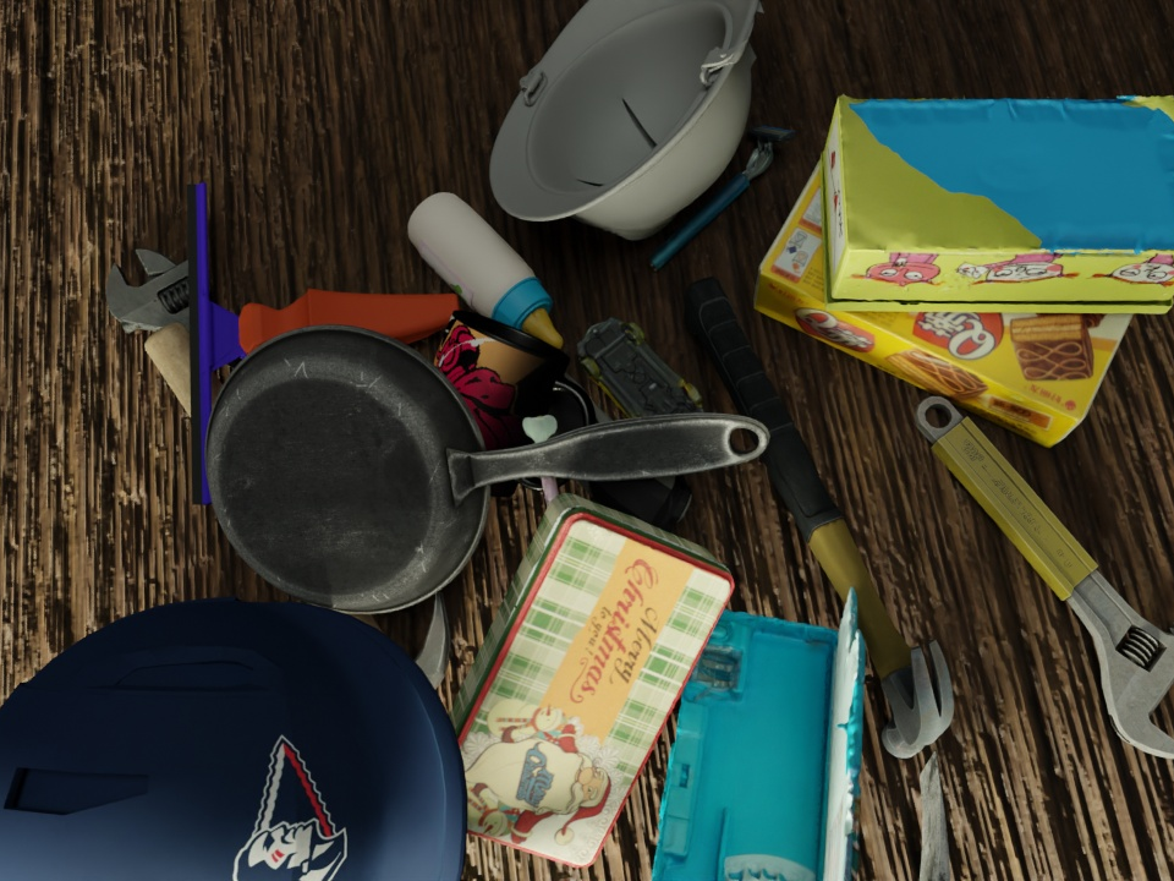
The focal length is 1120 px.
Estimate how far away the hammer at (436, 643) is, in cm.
76.5
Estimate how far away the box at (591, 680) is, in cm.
65.5
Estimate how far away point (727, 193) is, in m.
0.816
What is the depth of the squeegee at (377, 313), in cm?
78.8
